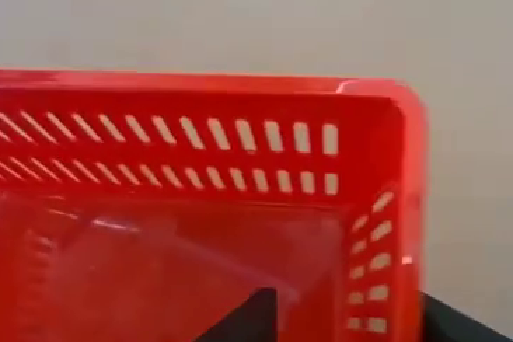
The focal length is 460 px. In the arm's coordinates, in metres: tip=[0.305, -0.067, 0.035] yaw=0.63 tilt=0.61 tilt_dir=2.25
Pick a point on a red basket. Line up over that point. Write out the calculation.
Red basket: pixel (80, 205)
Spot straight below the gripper: (335, 317)
Offset right in the picture ~ -0.086 m
Offset up in the picture ~ 0.038 m
Picture right, in the arm's axes = (cos(yaw), sin(yaw)) = (cos(0.63), sin(0.63)) = (0.808, 0.589)
Picture up, in the arm's axes = (-sin(yaw), cos(yaw)) = (-0.589, 0.808)
Move = offset right * picture right + offset up * picture up = -0.086 * (0.808, 0.589) + 0.038 * (-0.589, 0.808) = (-0.092, -0.020) m
Goal = tip + move = (0.305, -0.067) + (-0.092, -0.020) = (0.213, -0.087) m
Length of the move = sqrt((-0.092)**2 + (-0.020)**2) = 0.094 m
Lined up before moving (within 0.02 m)? 0.094 >= 0.02, so no
